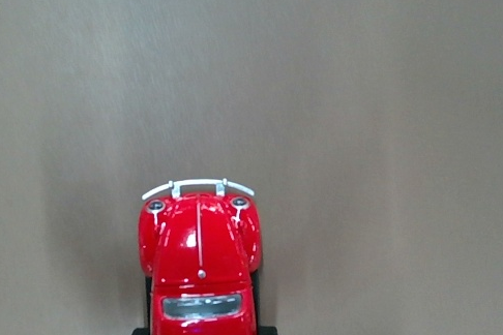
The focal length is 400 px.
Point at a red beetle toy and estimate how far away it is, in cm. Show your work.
Position in the image: (199, 235)
Edges: (148, 310), (256, 310)
Size in pixels = 256 - 148 = 108 px
Physical size ~ 3.5 cm
Depth = focal length * physical size / size in pixels = 400 * 3.5 / 108 = 13.0 cm
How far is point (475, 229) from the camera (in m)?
0.174
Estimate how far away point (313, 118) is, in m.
0.167
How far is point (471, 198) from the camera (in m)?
0.174
